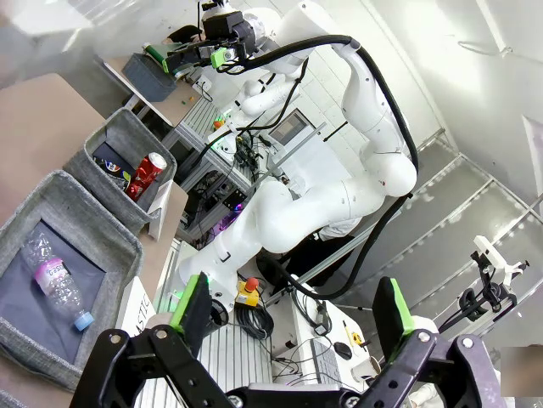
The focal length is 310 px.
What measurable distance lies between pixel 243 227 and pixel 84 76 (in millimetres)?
2515

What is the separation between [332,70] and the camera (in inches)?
114.21

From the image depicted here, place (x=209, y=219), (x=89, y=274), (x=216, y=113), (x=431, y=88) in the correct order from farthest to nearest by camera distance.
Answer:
(x=431, y=88), (x=216, y=113), (x=209, y=219), (x=89, y=274)

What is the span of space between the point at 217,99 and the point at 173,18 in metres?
1.014

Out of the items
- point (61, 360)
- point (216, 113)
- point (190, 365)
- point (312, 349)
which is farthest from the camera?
point (216, 113)

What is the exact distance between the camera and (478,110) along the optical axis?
223.3cm

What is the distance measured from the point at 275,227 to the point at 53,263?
1.710 feet

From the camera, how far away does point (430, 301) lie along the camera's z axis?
2.364m

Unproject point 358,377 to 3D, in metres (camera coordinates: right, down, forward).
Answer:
(0.337, 0.660, 1.046)

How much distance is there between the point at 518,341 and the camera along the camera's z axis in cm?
161.3

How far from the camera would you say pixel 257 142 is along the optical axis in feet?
8.282

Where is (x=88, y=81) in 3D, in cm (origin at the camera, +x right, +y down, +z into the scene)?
(-169.8, -117.7, 232.5)

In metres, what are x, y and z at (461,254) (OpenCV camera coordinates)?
(1.701, 0.412, 2.378)

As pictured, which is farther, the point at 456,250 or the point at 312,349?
the point at 456,250

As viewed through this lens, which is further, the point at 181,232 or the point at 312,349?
the point at 181,232

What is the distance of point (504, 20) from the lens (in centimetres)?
123.4

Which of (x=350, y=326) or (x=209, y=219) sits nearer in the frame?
(x=350, y=326)

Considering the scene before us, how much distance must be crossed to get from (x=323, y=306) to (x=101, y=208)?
3.344ft

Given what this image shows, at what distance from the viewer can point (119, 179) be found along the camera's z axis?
2.110 ft

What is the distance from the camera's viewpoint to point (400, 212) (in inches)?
122.63

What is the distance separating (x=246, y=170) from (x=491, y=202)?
90.95 inches

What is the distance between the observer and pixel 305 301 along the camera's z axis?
3.916 ft

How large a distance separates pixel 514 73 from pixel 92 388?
7.945ft
